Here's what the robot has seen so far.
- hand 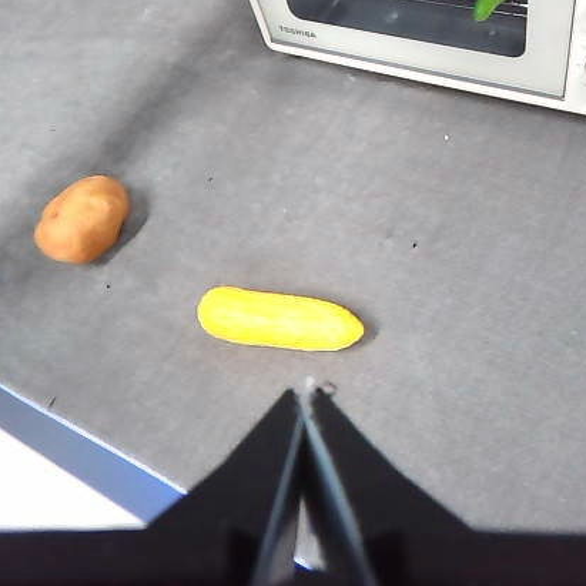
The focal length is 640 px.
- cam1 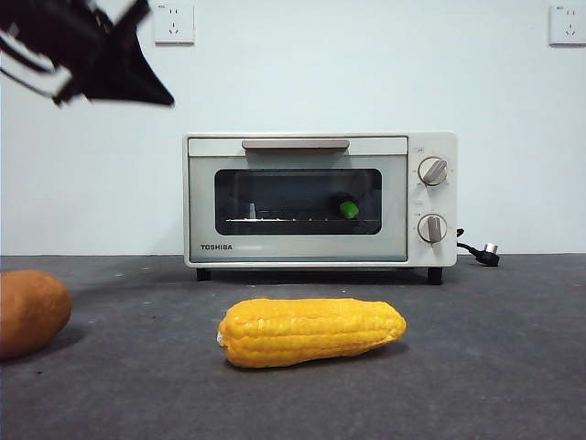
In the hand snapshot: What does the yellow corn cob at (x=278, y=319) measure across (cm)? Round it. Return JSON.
{"value_cm": 4}
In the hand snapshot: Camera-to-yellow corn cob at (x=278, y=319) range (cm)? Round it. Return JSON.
{"value_cm": 49}
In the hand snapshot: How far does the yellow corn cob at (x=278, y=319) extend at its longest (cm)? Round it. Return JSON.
{"value_cm": 13}
